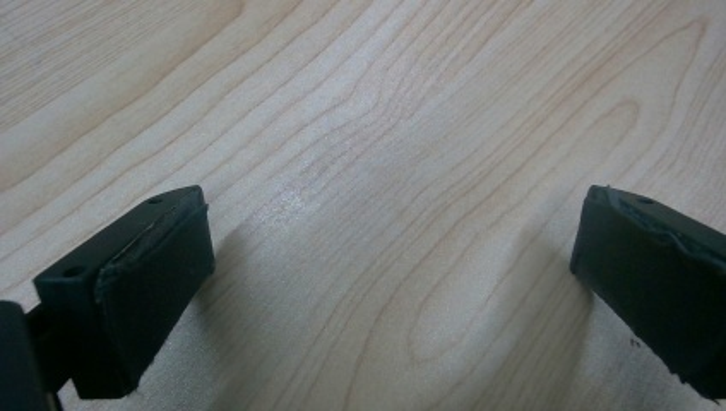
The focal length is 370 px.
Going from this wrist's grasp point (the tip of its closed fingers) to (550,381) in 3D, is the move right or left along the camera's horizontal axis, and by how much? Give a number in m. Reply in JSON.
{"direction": "right", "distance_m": 0.034}

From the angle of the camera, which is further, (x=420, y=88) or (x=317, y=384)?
(x=420, y=88)

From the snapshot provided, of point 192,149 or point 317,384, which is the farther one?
point 192,149

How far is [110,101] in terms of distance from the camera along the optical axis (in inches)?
4.51

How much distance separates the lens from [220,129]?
111 mm

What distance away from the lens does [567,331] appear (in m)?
0.091

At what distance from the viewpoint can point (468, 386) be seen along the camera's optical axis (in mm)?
86

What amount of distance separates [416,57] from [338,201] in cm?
5.7

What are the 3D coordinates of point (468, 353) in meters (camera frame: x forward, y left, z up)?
(0.089, -0.026, -0.036)

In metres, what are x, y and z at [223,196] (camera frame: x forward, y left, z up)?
(0.103, 0.038, 0.002)

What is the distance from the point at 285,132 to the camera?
0.364 ft

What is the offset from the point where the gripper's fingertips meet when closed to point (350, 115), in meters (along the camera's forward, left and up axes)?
(0.001, 0.014, 0.034)

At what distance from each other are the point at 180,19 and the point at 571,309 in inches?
5.95

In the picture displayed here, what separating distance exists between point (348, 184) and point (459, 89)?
4.8 cm

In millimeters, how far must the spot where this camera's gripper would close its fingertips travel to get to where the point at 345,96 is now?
44

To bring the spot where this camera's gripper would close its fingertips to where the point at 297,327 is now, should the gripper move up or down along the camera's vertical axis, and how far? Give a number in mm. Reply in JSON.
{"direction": "down", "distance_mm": 23}

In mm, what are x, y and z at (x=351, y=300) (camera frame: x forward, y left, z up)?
(93, 2, -24)

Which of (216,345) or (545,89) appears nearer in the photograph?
(216,345)

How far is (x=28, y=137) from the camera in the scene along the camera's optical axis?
0.109 m

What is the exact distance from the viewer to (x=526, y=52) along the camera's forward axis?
0.123 m

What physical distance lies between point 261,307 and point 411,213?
0.152ft

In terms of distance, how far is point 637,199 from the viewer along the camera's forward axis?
0.243ft

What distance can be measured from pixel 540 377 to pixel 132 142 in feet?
0.416

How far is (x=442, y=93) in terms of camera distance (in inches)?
4.59

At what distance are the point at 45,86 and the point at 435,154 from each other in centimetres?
12.5
